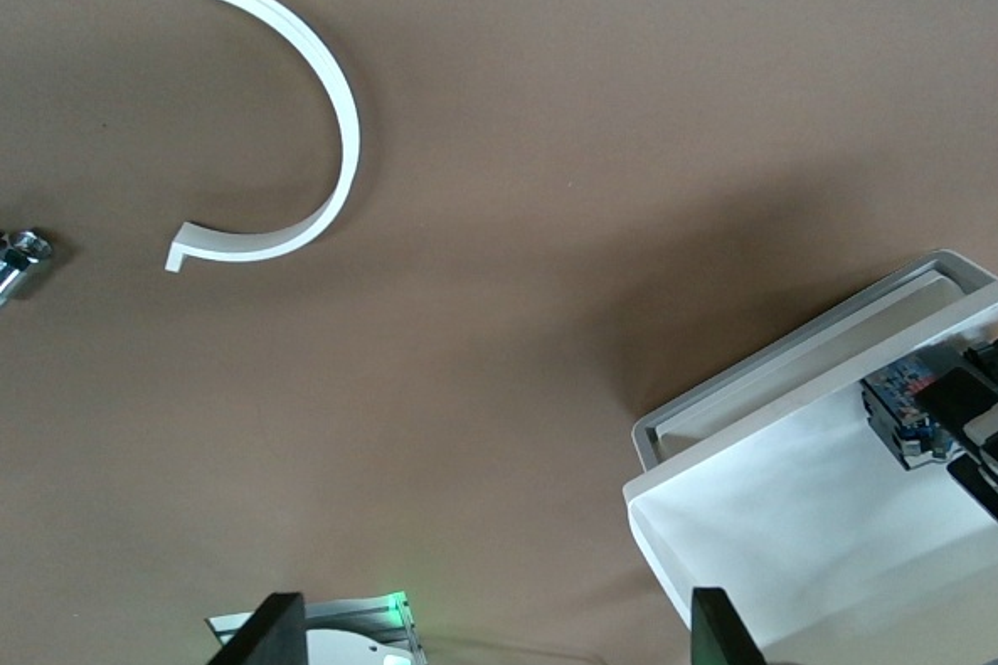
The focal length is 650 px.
fingertip-to-drawer located at (x=791, y=536) distance = 23.2 cm.
